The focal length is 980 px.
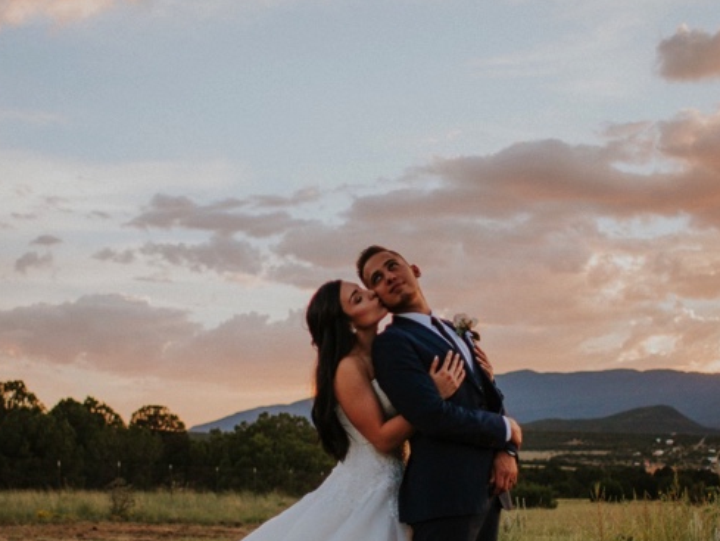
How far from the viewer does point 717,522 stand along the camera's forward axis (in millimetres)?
7770

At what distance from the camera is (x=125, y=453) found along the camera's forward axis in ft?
124

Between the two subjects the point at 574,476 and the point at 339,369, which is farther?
the point at 574,476

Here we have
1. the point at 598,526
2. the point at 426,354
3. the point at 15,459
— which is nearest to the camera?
the point at 426,354

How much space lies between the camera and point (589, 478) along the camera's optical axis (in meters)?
27.9

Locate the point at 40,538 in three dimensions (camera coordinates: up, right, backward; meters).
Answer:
(-5.03, -5.98, -18.10)

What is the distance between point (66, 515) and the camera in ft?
73.5

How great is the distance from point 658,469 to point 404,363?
10.9 m

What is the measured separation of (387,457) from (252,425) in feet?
128

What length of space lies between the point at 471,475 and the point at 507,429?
251 mm

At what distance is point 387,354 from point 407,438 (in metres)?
0.43

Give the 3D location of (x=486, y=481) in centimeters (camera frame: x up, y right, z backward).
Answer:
(-92, 55, -426)

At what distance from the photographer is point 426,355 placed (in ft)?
14.1

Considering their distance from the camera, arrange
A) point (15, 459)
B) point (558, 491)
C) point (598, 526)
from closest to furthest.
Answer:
1. point (598, 526)
2. point (558, 491)
3. point (15, 459)

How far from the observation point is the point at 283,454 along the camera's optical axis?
4032cm

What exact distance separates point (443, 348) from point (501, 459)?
0.55m

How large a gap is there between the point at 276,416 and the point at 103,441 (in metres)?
7.83

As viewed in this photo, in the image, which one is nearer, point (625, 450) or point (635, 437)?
point (625, 450)

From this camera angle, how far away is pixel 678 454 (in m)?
36.0

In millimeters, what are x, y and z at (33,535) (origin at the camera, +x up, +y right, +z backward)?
(-5126, -6304, -18642)

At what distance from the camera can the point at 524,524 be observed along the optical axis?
36.3 feet

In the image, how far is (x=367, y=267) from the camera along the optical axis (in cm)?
456

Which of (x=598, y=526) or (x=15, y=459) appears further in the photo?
(x=15, y=459)
